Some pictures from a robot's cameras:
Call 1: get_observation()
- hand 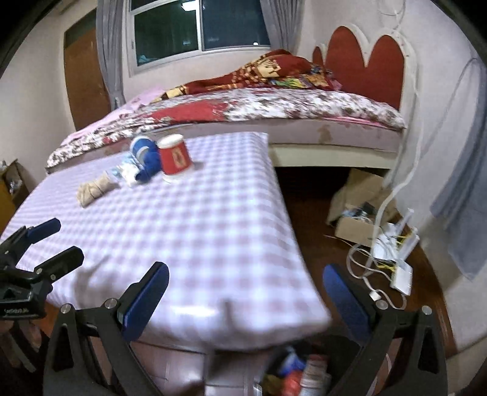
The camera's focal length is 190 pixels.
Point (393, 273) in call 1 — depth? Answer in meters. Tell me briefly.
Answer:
Point (393, 273) in call 1 is at a depth of 0.533 metres.
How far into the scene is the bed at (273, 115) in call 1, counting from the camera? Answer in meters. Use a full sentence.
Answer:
The distance between the lens and the bed at (273, 115) in call 1 is 0.566 metres.
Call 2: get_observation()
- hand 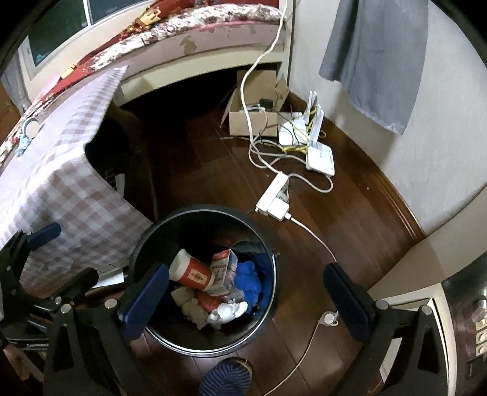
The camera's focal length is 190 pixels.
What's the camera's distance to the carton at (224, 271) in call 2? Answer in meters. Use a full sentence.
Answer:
From where the picture was taken, the carton at (224, 271) in call 2 is about 0.381 metres away.
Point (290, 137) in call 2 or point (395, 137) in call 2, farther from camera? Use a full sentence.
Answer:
Comparing point (290, 137) in call 2 with point (395, 137) in call 2, the object at greater depth is point (290, 137) in call 2.
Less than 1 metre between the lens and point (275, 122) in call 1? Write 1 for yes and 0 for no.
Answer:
1
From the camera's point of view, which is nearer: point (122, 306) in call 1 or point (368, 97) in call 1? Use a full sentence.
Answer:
Comparing point (122, 306) in call 1 with point (368, 97) in call 1, the nearer to the camera is point (122, 306) in call 1.
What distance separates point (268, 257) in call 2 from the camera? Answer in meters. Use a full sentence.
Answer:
Looking through the camera, point (268, 257) in call 2 is about 0.256 metres away.
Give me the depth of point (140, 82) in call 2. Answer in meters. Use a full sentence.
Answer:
Point (140, 82) in call 2 has a depth from the camera of 0.496 metres.
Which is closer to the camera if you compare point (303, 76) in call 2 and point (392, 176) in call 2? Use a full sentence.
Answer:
Checking point (303, 76) in call 2 against point (392, 176) in call 2, the one with less depth is point (392, 176) in call 2.
